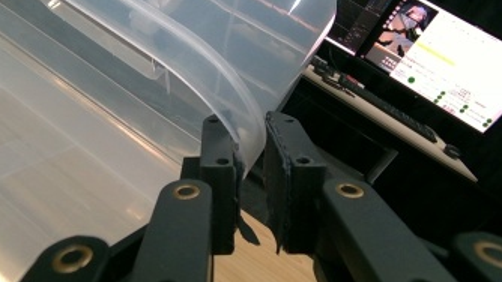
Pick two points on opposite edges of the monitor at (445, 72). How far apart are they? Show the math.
Actual size ~ 34.0 cm
Edge pixels: (430, 101), (471, 26)
Apparent size = sqrt((471 - 430)**2 + (101 - 26)**2) = 85 px
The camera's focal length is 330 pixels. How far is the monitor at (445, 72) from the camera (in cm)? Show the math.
Depth = focal length * actual size / apparent size = 330 * 34.0 / 85 = 132.0 cm
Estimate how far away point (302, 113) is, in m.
1.912
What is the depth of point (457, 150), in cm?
120.3
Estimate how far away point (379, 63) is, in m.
1.489
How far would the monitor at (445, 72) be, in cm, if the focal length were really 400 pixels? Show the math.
Depth = focal length * actual size / apparent size = 400 * 34.0 / 85 = 160.0 cm
